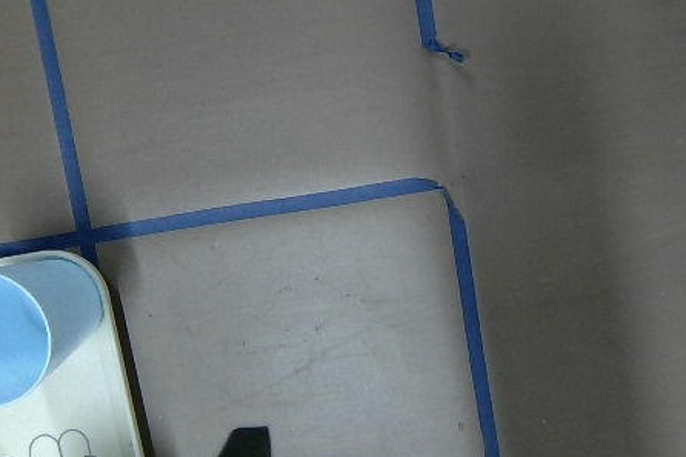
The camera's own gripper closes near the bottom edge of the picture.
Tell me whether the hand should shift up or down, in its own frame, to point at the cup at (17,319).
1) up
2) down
2) down

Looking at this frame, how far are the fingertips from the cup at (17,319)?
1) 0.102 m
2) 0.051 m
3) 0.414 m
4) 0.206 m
3) 0.414 m

